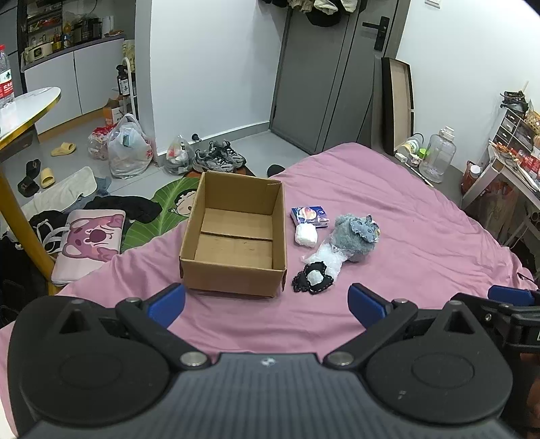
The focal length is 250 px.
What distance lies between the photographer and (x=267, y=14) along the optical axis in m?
1.107

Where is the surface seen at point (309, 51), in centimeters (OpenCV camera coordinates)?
(25.8, -106.5, 125.4)

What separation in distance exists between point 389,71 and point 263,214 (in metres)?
0.746

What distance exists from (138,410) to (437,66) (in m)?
1.371

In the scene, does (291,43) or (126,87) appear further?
(291,43)

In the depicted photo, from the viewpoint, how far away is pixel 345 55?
1.114 metres

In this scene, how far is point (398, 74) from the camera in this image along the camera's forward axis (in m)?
0.860

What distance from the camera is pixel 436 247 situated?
1.685 ft

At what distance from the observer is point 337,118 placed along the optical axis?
1375mm

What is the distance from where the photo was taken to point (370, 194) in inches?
24.22

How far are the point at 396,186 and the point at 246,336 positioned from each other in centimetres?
58.5

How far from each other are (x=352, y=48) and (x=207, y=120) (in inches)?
37.27

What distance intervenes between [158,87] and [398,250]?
4.077 feet

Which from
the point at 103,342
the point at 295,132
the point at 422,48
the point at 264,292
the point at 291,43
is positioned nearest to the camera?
the point at 103,342

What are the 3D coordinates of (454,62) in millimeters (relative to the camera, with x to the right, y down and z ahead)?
(855, -745, 723)

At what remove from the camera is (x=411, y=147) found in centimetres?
90.2

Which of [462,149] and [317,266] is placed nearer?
[317,266]

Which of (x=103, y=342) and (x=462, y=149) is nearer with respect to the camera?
(x=103, y=342)

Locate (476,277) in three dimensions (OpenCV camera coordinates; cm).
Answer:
(51.4, 12.8, 45.0)

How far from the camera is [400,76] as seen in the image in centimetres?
87.3

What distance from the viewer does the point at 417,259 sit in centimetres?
47.5

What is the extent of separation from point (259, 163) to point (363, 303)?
1.437 metres

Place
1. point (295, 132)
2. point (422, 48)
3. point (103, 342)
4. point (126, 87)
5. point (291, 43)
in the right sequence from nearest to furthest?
point (103, 342), point (422, 48), point (126, 87), point (291, 43), point (295, 132)
